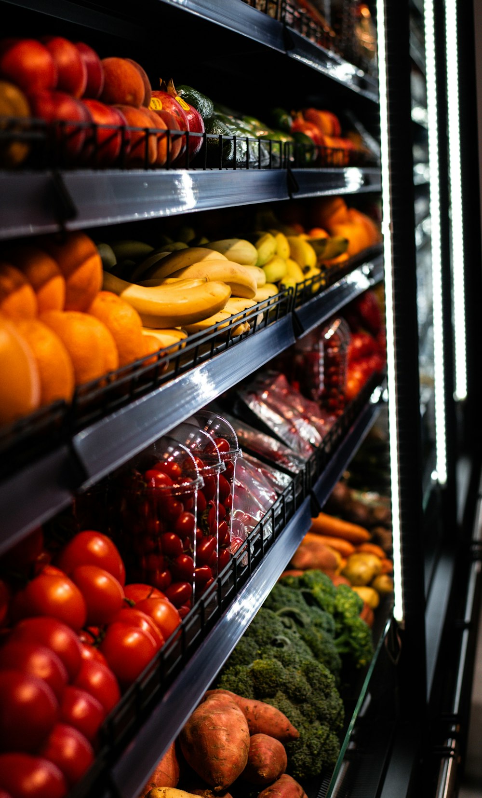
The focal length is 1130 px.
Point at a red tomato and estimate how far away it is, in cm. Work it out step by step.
Pixel: (51, 600)
Edge pixels: (14, 595), (85, 605)
Size in the image = √((85 - 14)² + (605 - 595)²) = 72 px
Actual size ≈ 6.9 cm
Depth = focal length · actual size / size in the image = 1130 · 6.9 / 72 = 108.3 cm
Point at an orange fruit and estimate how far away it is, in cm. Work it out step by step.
Pixel: (48, 361)
Edge pixels: (32, 318), (65, 401)
Size in the image = √((65 - 32)² + (401 - 318)²) = 89 px
Actual size ≈ 7.9 cm
Depth = focal length · actual size / size in the image = 1130 · 7.9 / 89 = 100.3 cm
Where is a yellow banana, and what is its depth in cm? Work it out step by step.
Pixel: (170, 300)
Edge pixels: (103, 289), (223, 305)
Size in the image = √((223 - 103)² + (305 - 289)²) = 121 px
Actual size ≈ 13.9 cm
Depth = focal length · actual size / size in the image = 1130 · 13.9 / 121 = 129.8 cm
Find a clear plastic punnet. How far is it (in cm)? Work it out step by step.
Pixel: (162, 519)
Edge pixels: (158, 441), (182, 615)
Size in the image = √((182 - 158)² + (615 - 441)²) = 176 px
Actual size ≈ 19.9 cm
Depth = focal length · actual size / size in the image = 1130 · 19.9 / 176 = 127.8 cm
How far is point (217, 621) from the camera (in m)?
1.253
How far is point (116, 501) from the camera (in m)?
1.270
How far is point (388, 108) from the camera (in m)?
1.827
